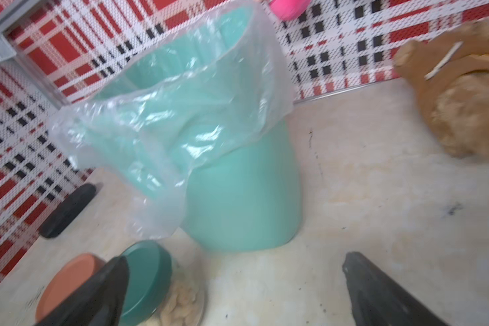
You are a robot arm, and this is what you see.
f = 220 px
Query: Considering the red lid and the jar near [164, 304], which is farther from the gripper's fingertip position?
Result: red lid
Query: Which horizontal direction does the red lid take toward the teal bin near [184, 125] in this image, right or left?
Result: right
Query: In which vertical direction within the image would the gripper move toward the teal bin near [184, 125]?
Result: up
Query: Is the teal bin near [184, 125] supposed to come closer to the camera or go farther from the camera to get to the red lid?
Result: farther
